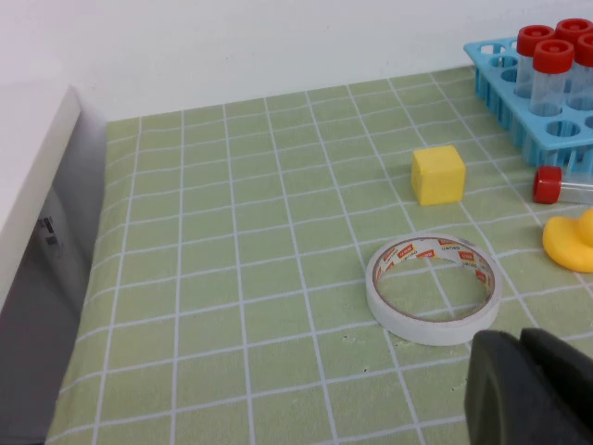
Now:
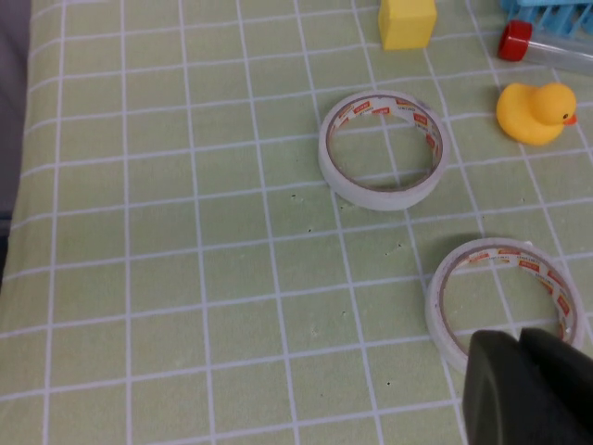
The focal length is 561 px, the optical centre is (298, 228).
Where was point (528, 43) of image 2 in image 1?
[560, 184]
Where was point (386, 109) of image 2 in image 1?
[431, 252]
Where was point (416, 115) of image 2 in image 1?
[461, 253]
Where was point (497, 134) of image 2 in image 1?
[549, 266]
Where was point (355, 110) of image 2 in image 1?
[399, 254]
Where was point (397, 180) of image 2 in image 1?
[452, 314]
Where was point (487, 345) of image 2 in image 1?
on the gripper
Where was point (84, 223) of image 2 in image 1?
[132, 379]
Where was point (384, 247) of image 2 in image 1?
[450, 383]
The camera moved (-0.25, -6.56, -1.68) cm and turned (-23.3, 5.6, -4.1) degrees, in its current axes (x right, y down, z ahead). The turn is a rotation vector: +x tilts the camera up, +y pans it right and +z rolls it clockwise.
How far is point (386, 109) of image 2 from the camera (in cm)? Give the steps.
Match in image 1: (431, 252)
Lens distortion: small
With the camera's turn undone = (431, 252) rotated by (23.3, -5.6, 4.1) degrees = (387, 24)
Disparity in y = 24 - 109 = -85 px
Pixels from centre = 24 - 228 = -204 px
Depth = (focal length × move down - pixels from centre × move ahead) / disparity = (561 × (-6.56) - (-204) × (-1.68)) / (-85) = (-3680.16 - 342.72) / (-85) = -4022.88 / (-85) = 47.3 cm
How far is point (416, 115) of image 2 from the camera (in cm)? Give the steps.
Match in image 1: (461, 253)
Lens distortion: small
With the camera's turn undone = (461, 253) rotated by (23.3, -5.6, 4.1) degrees = (417, 28)
Disparity in y = 28 - 115 = -87 px
Pixels from centre = 28 - 228 = -200 px
Depth = (focal length × move down - pixels from centre × move ahead) / disparity = (561 × (-6.56) - (-200) × (-1.68)) / (-87) = (-3680.16 - 336) / (-87) = -4016.16 / (-87) = 46.2 cm
